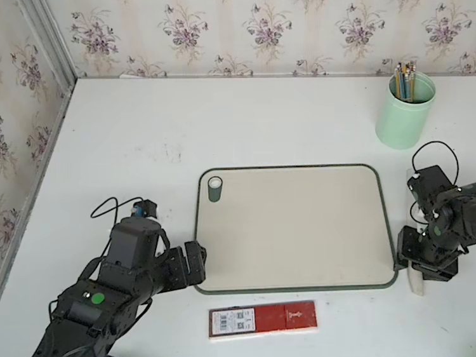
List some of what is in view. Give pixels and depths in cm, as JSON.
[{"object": "mint green pencil cup", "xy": [402, 119], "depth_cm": 102.8}, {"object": "beige green-rimmed cutting board", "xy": [286, 228], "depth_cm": 94.5}, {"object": "red rectangular box", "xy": [278, 317], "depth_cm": 82.6}, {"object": "coloured pencils bundle", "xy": [404, 74], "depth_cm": 99.4}]
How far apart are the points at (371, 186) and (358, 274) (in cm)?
20.3
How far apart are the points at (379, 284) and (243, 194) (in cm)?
32.7
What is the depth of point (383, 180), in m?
1.037
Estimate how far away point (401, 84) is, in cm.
100.7
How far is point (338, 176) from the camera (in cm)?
103.6
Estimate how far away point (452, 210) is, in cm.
67.3
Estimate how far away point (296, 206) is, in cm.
98.1
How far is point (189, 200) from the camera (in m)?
0.988
